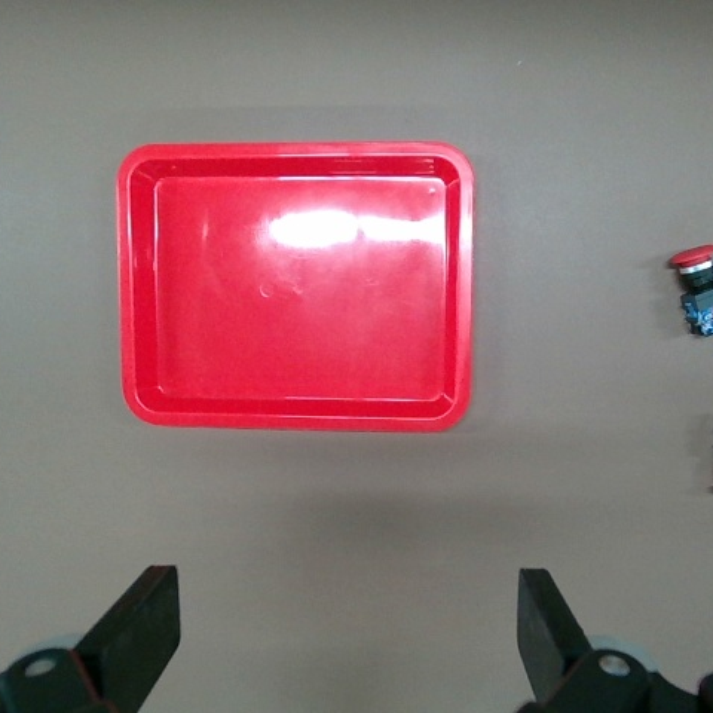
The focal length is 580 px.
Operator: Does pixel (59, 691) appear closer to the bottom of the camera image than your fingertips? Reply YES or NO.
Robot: YES
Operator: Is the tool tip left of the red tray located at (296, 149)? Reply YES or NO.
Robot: NO
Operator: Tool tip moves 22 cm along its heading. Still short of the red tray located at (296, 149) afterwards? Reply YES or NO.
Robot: YES
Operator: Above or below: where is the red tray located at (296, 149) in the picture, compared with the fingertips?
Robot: above
